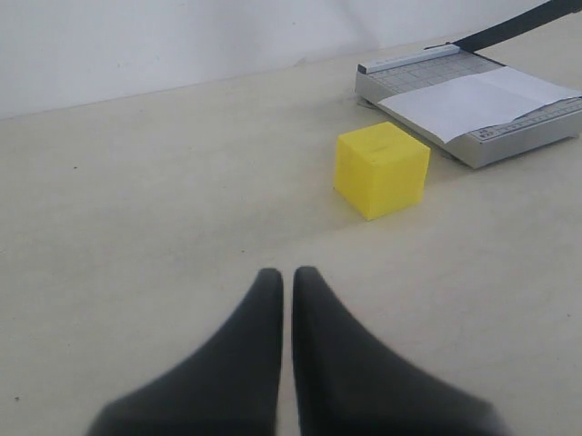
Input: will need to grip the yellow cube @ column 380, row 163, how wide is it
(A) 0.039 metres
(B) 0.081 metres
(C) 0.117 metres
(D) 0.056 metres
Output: (B)
